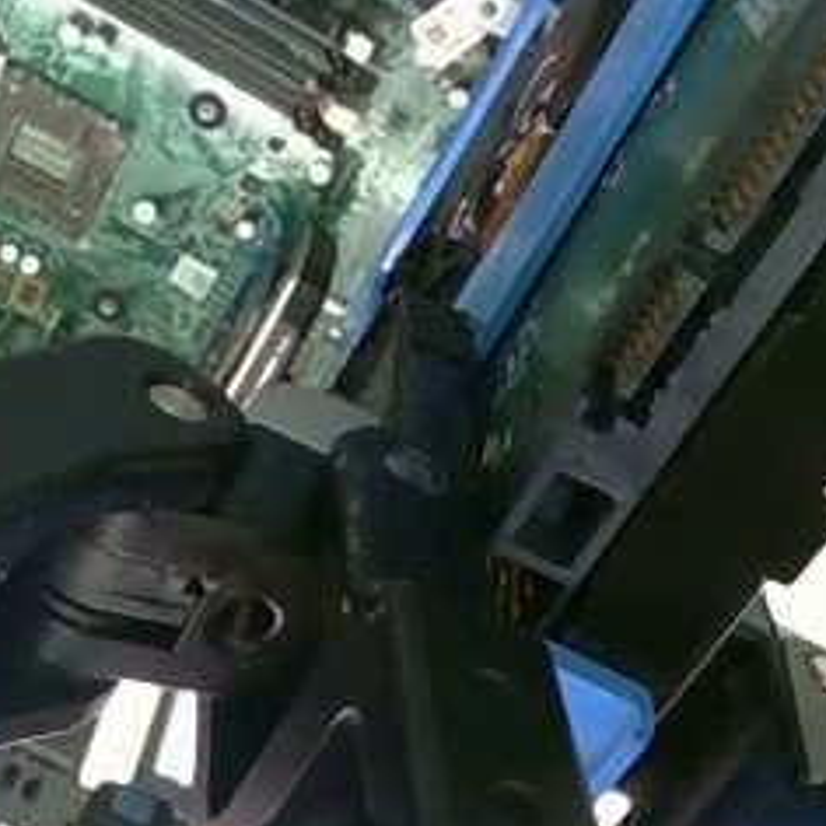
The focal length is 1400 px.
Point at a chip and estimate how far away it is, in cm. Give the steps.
Pixel: (43, 152)
Edges: (19, 204), (73, 102)
Apparent size = sqrt((73 - 19)^2 + (204 - 102)^2) = 115 px
Actual size ≈ 3.8 cm
Distance = focal length * actual size / apparent size = 1400 * 3.8 / 115 = 46.3 cm
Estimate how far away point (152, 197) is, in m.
0.436
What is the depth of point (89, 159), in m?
0.430
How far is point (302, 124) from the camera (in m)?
0.411
